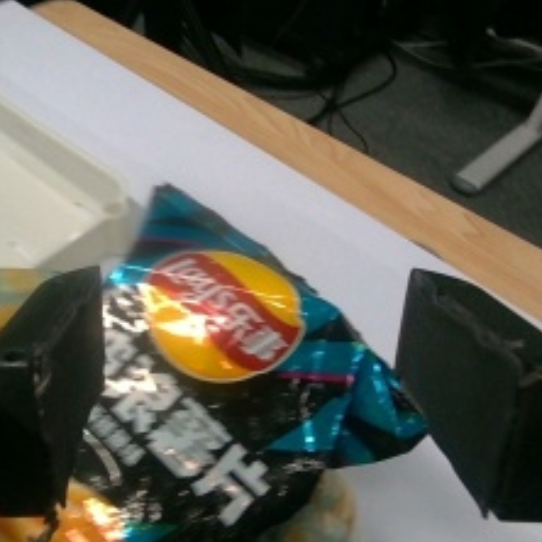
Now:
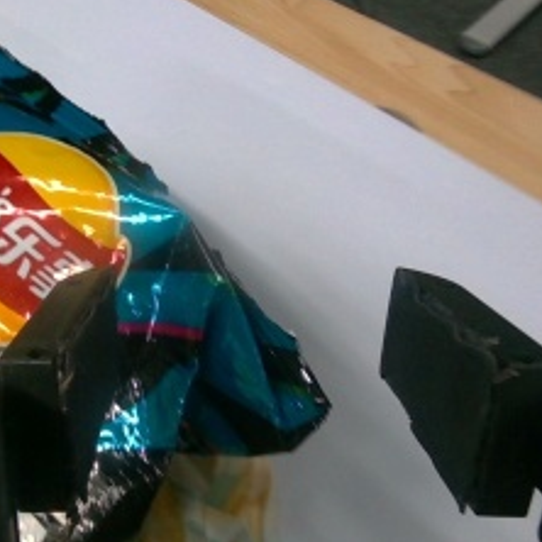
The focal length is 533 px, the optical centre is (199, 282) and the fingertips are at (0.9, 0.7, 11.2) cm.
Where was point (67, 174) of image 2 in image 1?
[263, 279]
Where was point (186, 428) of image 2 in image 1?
[332, 443]
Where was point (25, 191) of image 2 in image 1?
[240, 288]
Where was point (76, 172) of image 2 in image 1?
[268, 278]
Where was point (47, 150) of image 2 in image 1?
[247, 263]
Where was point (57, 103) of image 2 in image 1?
[226, 230]
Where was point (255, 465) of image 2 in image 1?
[347, 494]
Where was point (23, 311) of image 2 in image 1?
[238, 360]
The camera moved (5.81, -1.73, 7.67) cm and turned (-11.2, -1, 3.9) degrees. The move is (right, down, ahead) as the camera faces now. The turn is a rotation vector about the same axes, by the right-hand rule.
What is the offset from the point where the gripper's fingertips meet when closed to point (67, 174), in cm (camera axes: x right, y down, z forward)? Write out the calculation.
Match in image 1: (263, 279)
Lens distortion: small
Corrected for the turn = (263, 279) rotated by (11.2, 1, -3.9) degrees = (270, 168)
Disparity in x = 270 - 67 = 203 px
Pixels from centre = 270 - 199 = 71 px
Depth = (focal length * move right - pixels from centre * move ahead) / disparity = (533 * 5.81 - 71 * 7.67) / 203 = (3096.73 - 544.57) / 203 = 2552.16 / 203 = 12.6 cm
Right of the camera = (x - centre x) * depth / focal length = (67 - 199) * 12.6 / 533 = -3.1 cm
Down from the camera = (y - centre y) * depth / focal length = (174 - 282) * 12.6 / 533 = -2.6 cm
From the fingertips = (right, down, depth) - fingertips = (-3.1, -2.6, 12.6) - (0.9, 0.7, 11.2) = (-4.0, -3.3, 1.4) cm
Would closing now pinch that exact spot? no
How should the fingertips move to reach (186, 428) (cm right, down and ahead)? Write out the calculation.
Match in image 1: (332, 443)
Lens distortion: small
Corrected for the turn = (332, 443) rotated by (11.2, 1, -3.9) degrees = (344, 326)
Disparity in x = 344 - 186 = 158 px
Pixels from centre = 344 - 199 = 145 px
Depth = (focal length * move right - pixels from centre * move ahead) / disparity = (533 * 5.81 - 145 * 7.67) / 158 = (3096.73 - 1112.15) / 158 = 1984.58 / 158 = 12.6 cm
Right of the camera = (x - centre x) * depth / focal length = (186 - 199) * 12.6 / 533 = -0.3 cm
Down from the camera = (y - centre y) * depth / focal length = (428 - 282) * 12.6 / 533 = 3.5 cm
From the fingertips = (right, down, depth) - fingertips = (-0.3, 3.5, 12.6) - (0.9, 0.7, 11.2) = (-1.2, 2.8, 1.4) cm
Would closing now pinch that exact spot? no
